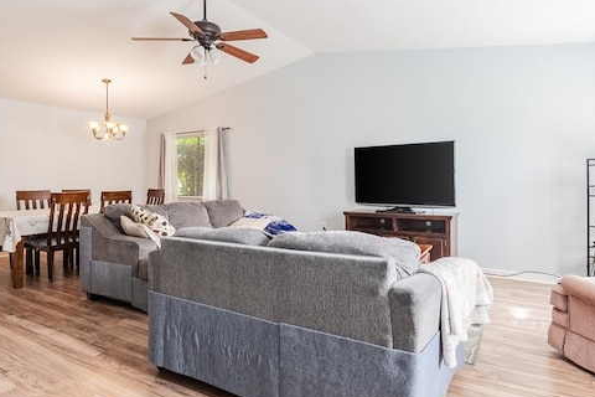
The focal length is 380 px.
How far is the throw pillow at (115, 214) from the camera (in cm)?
360.2
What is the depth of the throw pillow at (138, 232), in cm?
338.5
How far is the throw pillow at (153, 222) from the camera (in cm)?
345.9
